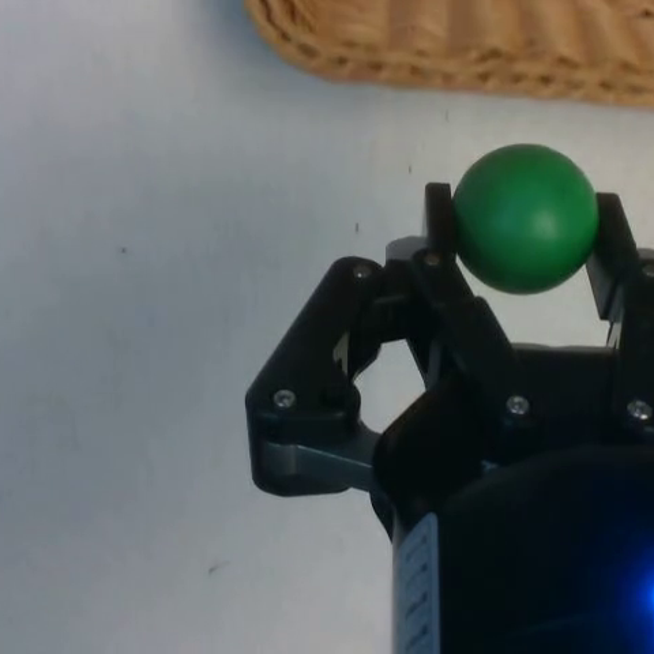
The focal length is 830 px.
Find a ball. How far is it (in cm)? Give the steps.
Pixel: (525, 203)
Edge pixels: (519, 144), (534, 292)
Size in pixels = sqrt((534 - 519)^2 + (292 - 144)^2) = 149 px
Real size: about 3.7 cm
Distance from the camera = focal length * real size / size in pixels = 830 * 3.7 / 149 = 20.6 cm
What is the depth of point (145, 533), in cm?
50.9
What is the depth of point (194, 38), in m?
0.37
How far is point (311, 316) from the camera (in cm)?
17.1
